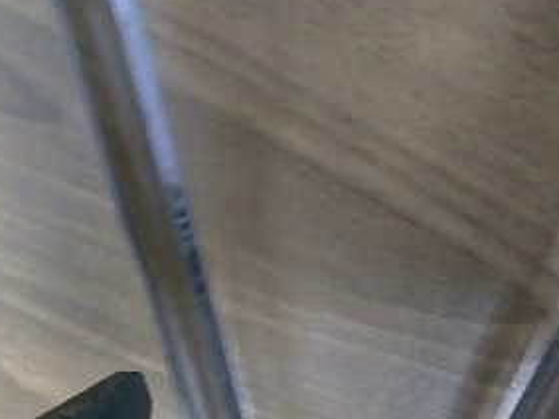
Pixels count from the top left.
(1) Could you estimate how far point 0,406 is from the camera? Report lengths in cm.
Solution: 17.3 cm
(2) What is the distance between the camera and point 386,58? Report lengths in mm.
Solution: 128 mm
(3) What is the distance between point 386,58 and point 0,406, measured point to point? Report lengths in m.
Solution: 0.113 m
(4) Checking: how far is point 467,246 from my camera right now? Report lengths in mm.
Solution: 138 mm
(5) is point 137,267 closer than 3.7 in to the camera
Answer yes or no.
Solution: no
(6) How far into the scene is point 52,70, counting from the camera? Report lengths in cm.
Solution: 14.1 cm
